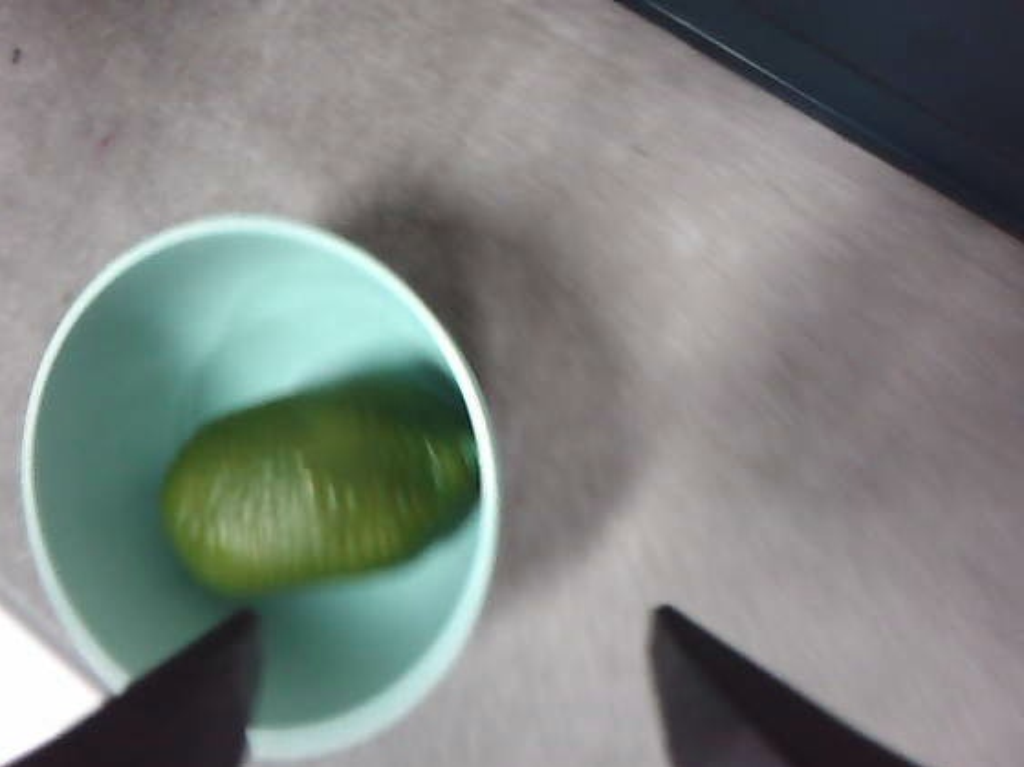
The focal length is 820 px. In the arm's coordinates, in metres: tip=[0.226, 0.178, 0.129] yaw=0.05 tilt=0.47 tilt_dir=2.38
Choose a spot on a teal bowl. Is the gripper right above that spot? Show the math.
Teal bowl: at (224, 315)
Going straight down, the gripper lands at: (580, 533)
Gap right in the picture ≈ -0.091 m
Gap up in the picture ≈ 0.058 m
Picture right, in the arm's axes = (cos(yaw), sin(yaw)) = (cos(0.05), sin(0.05)) = (0.999, 0.050)
Picture up, in the arm's axes = (-sin(yaw), cos(yaw)) = (-0.050, 0.999)
Move = gap right · picture right + gap up · picture up = -0.091 · (0.999, 0.050) + 0.058 · (-0.050, 0.999) = (-0.094, 0.053) m
Goal = tip + move = (0.226, 0.178) + (-0.094, 0.053) = (0.132, 0.231) m
Length of the move = √((-0.094)² + 0.053²) = 0.108 m
Lined up (within 0.02 m)? 0.108 ≥ 0.02, so no
